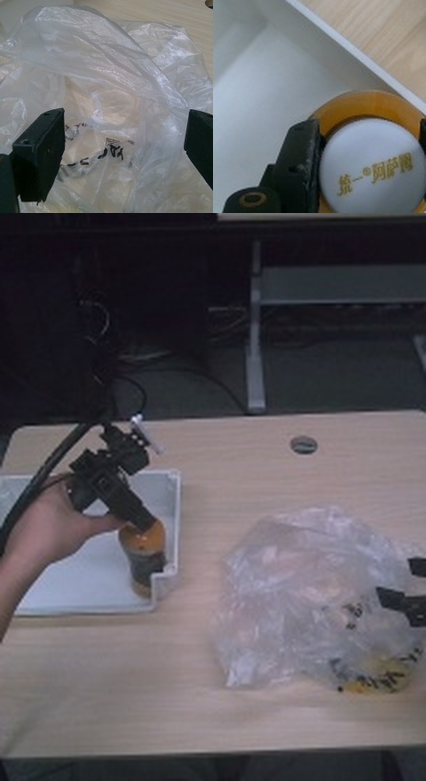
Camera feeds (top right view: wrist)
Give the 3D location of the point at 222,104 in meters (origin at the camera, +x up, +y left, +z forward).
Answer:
(0.001, 0.076, 0.265)

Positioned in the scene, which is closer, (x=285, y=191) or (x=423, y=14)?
(x=285, y=191)

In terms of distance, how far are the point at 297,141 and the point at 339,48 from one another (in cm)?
10.7

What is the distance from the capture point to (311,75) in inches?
10.19

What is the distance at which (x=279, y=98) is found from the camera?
26.1cm

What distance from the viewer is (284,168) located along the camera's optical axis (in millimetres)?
77

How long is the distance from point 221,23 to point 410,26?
0.477 feet

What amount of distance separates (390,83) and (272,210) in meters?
0.127

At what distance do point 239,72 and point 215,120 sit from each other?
0.043m

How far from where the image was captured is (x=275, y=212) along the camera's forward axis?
0.215ft

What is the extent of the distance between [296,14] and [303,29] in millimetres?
16

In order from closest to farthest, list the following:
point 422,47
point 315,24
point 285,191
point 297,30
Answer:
point 285,191 < point 315,24 < point 297,30 < point 422,47

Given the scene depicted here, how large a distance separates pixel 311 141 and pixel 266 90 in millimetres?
177

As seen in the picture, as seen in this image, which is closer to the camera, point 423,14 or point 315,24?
point 315,24

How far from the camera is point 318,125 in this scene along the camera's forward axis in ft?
0.357

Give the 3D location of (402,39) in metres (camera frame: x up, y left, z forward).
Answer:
(0.053, -0.066, 0.257)

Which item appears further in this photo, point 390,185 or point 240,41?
point 240,41

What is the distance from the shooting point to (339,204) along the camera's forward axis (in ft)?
0.288

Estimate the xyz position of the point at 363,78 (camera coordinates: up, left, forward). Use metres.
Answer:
(0.017, -0.028, 0.205)

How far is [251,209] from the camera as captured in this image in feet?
0.219

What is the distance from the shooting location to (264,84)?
263 mm

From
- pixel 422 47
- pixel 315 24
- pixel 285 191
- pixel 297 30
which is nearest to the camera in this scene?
pixel 285 191

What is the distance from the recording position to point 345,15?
26.3 centimetres
